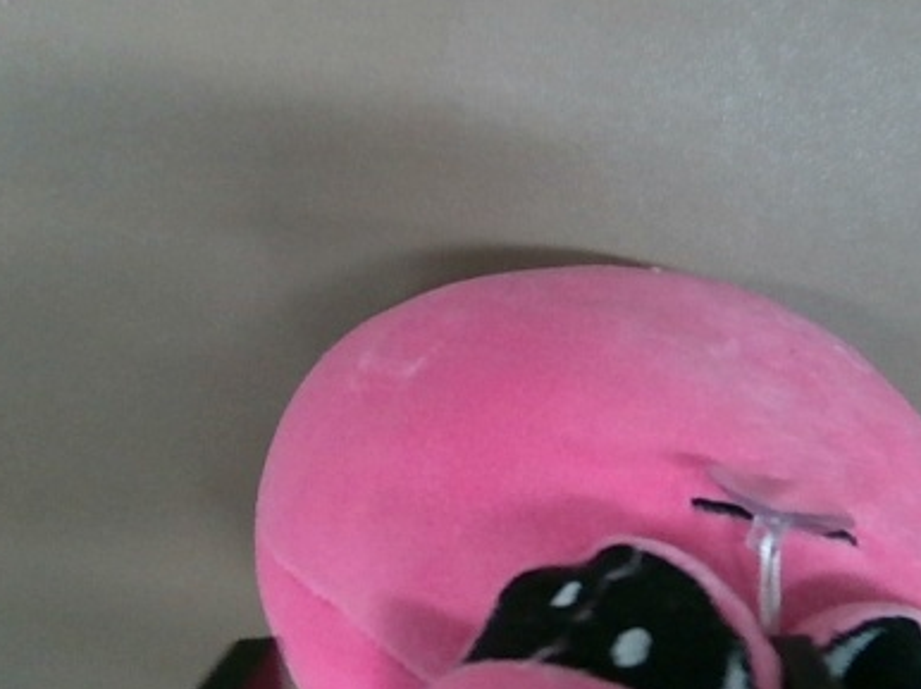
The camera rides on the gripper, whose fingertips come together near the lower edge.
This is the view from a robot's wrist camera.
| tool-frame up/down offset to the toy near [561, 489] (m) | up: 0.021 |
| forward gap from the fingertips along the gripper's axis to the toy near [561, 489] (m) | 0.034 |
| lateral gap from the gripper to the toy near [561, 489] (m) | right: 0.006 |
